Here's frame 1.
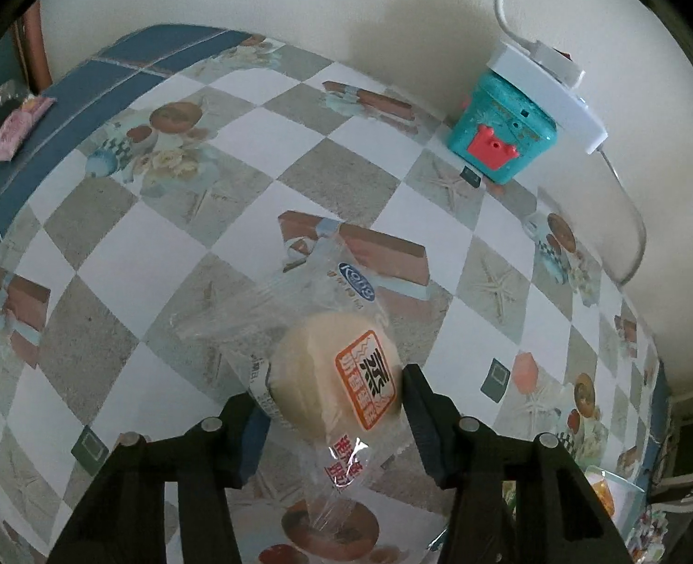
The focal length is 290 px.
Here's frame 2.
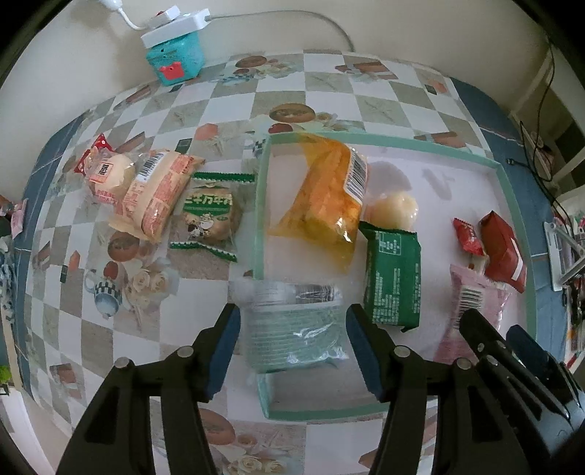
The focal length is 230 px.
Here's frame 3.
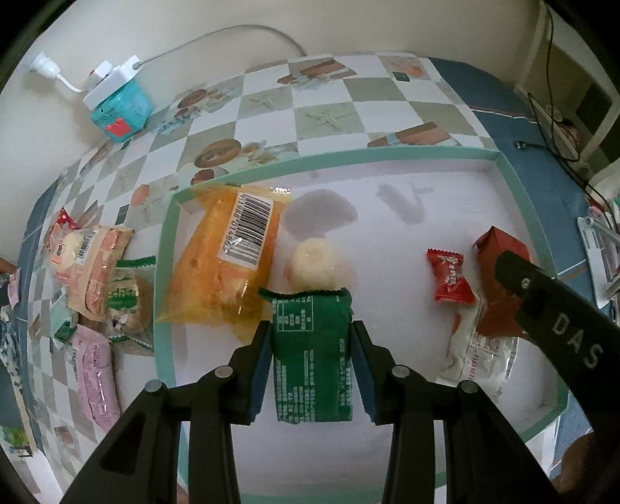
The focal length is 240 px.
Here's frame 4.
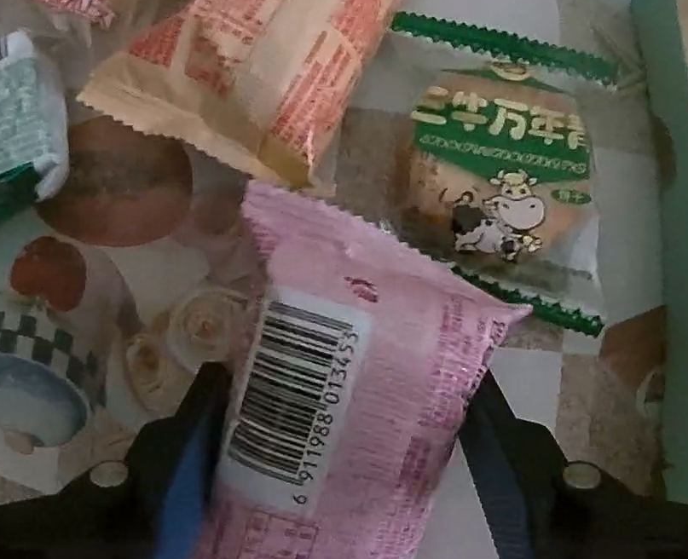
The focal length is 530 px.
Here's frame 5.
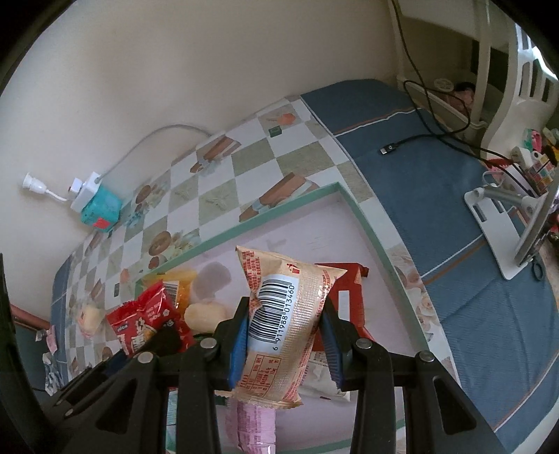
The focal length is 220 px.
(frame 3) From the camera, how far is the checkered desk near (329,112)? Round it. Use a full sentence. The checkered desk near (329,112) lies at roughly 21 centimeters from the camera.
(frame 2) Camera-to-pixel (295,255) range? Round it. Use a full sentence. By my estimate, pixel (295,255) is 18 centimeters from the camera.
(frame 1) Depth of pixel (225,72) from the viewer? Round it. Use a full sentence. The estimated depth of pixel (225,72) from the camera is 21 centimeters.
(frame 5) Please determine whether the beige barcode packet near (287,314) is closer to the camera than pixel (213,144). Yes
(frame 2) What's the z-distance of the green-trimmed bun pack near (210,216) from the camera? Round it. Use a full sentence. The camera sees the green-trimmed bun pack near (210,216) at a depth of 17 centimeters.
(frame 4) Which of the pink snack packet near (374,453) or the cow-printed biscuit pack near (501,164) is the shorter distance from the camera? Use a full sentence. Between the cow-printed biscuit pack near (501,164) and the pink snack packet near (374,453), the nearer to the camera turns out to be the pink snack packet.
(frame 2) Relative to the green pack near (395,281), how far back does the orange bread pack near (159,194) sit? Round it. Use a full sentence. The additional distance from the camera to the orange bread pack near (159,194), beyond the green pack near (395,281), is 3 centimeters.
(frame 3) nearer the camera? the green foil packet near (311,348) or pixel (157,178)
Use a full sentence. Of the green foil packet near (311,348) and pixel (157,178), the camera is closer to the green foil packet near (311,348).
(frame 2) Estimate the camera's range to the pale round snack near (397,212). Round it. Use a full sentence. The depth of the pale round snack near (397,212) is 15 centimeters.
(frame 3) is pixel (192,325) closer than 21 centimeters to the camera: Yes
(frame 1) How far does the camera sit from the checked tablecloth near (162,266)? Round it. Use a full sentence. Relative to the camera, the checked tablecloth near (162,266) sits at a depth of 13 centimeters.
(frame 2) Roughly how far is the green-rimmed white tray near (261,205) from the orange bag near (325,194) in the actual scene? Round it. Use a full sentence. The Euclidean distance from the green-rimmed white tray near (261,205) to the orange bag near (325,194) measures 6 centimeters.
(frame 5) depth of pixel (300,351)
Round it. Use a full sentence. Relative to the camera, pixel (300,351) sits at a depth of 10 centimeters.
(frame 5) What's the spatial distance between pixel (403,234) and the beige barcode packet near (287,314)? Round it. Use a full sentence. The direct distance between pixel (403,234) and the beige barcode packet near (287,314) works out to 16 centimeters.
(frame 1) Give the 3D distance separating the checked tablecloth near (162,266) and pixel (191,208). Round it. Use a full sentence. The actual distance between the checked tablecloth near (162,266) and pixel (191,208) is close to 4 centimeters.
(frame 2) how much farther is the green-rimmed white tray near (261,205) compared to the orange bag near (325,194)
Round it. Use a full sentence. Along the viewing axis, the green-rimmed white tray near (261,205) lies beyond the orange bag near (325,194) by 3 centimeters.
